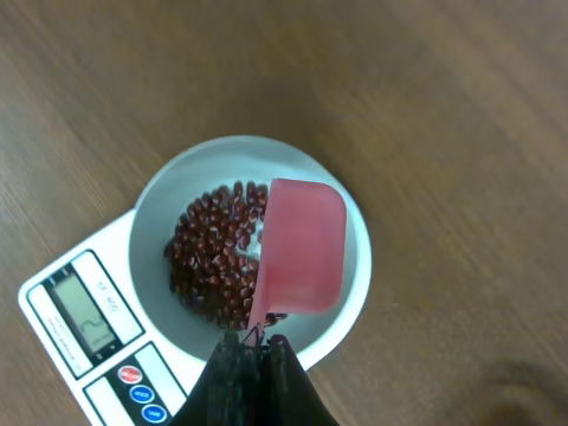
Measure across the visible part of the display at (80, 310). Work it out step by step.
Actual size ≈ 5.2 cm
Edges: (61, 280), (103, 346)
Size in the image = √((103 - 61)² + (346 - 280)²) = 78 px
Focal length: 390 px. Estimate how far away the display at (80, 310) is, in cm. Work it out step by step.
Depth = focal length × actual size / size in the image = 390 × 5.2 / 78 = 26.0 cm
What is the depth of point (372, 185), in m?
0.30
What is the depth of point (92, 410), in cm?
24.5
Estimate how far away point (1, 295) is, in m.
0.27
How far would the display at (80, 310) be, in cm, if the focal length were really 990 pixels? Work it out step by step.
Depth = focal length × actual size / size in the image = 990 × 5.2 / 78 = 66.0 cm
